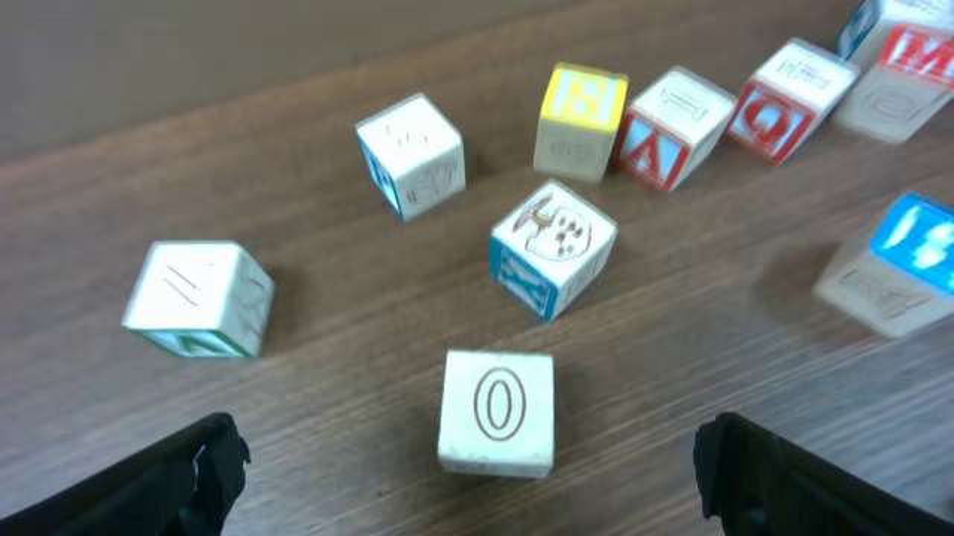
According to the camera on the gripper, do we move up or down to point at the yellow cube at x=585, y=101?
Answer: Up
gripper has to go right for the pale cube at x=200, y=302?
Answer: Nope
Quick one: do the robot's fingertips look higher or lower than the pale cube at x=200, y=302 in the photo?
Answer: Lower
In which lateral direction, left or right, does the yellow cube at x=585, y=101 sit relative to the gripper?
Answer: Right
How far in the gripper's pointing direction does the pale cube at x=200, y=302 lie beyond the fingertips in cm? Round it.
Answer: 6 cm
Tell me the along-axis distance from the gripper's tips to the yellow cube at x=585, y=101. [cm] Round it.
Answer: 12 cm
